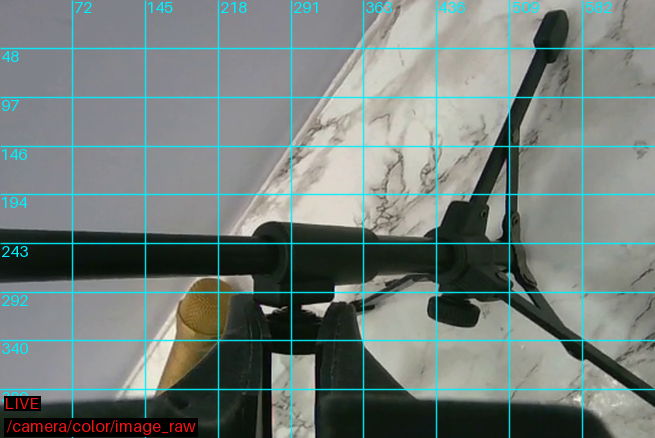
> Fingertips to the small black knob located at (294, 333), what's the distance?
It's 1.4 inches.
